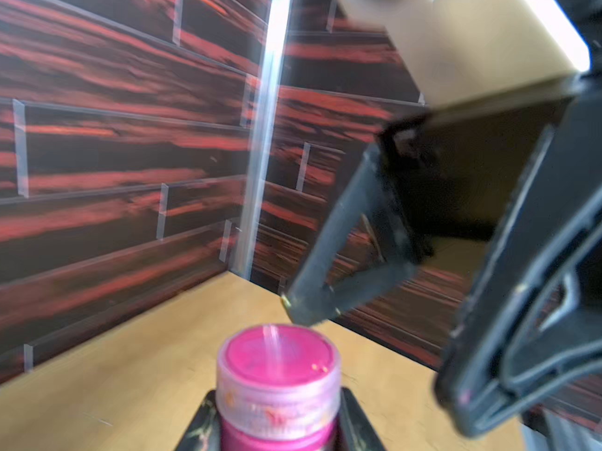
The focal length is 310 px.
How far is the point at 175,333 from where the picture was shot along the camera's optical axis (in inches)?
22.93

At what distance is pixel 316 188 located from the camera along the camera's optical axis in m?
0.749

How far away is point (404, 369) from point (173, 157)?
0.603 m

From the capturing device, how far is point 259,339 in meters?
0.085

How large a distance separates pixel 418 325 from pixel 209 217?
0.518m

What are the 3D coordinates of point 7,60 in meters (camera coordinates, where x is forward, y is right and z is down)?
(0.312, -0.321, -0.169)

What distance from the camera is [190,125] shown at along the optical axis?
0.582m

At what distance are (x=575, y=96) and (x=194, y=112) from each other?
0.586 metres

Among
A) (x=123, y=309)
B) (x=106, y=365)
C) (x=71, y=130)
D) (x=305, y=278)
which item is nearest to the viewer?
(x=305, y=278)

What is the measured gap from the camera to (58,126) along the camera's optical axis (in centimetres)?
37.6

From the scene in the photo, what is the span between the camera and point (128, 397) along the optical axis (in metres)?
0.437

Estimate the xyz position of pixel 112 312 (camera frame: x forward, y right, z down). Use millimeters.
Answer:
(548, -351, 151)

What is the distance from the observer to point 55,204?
0.401 meters

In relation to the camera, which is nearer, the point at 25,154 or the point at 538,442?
the point at 25,154

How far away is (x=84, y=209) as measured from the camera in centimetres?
44.1

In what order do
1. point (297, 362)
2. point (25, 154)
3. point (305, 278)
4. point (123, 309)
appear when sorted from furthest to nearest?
point (123, 309), point (25, 154), point (305, 278), point (297, 362)

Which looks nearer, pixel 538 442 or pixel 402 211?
pixel 402 211

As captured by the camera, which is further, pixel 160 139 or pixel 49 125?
pixel 160 139

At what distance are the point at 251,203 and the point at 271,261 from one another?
0.154 m

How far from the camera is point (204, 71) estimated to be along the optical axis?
22.55 inches

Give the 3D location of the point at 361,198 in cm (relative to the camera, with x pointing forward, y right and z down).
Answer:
(13.6, 2.5, -1.1)

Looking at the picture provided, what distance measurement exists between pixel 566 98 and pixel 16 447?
22.00 inches

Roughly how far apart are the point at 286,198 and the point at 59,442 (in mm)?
594
